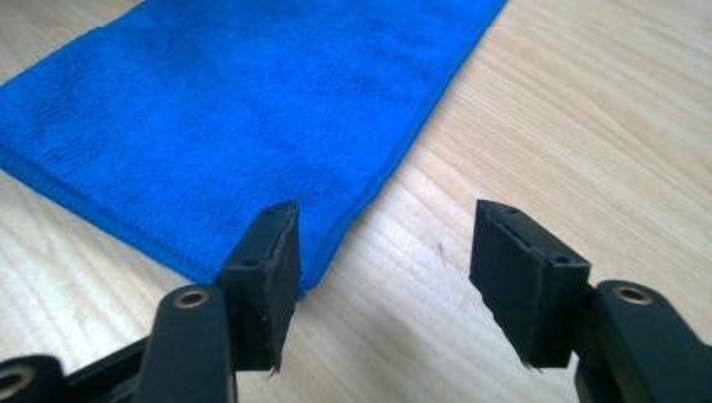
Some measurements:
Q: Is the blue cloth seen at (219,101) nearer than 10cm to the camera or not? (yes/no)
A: no
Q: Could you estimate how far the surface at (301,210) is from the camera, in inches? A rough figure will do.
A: It's roughly 6in from the lens.
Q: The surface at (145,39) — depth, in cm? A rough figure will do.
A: The camera is 18cm from the surface at (145,39).
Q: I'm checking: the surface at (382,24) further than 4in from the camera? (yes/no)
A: yes
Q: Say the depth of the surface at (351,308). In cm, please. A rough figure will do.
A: Approximately 13cm.
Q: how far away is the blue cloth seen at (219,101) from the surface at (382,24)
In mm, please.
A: Best guess: 104mm.
